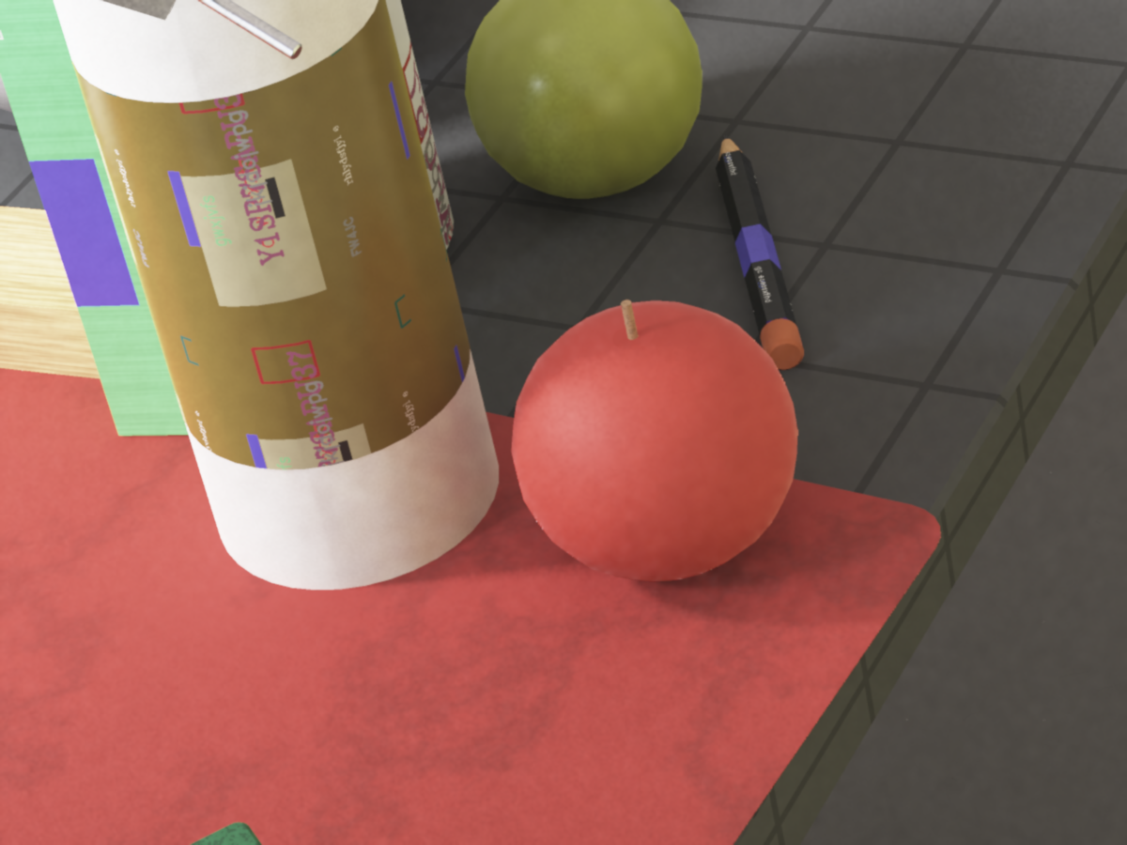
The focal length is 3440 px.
Who's closer to the camera, the pencil at (758, 257) or the spot at pixel (895, 743)?
The pencil at (758, 257), I think.

Who's closer to the camera, the spot at pixel (746, 382) or the spot at pixel (54, 342)?
The spot at pixel (746, 382), I think.

Who's closer to the camera, the spot at pixel (870, 42) or the spot at pixel (840, 488)?
The spot at pixel (840, 488), I think.

The spot at pixel (54, 342) and the pencil at (758, 257): distance? A rough figure will do.
~20 centimeters

Estimate depth: the spot at pixel (730, 487). A rough figure will do.
Approximately 82 centimeters.

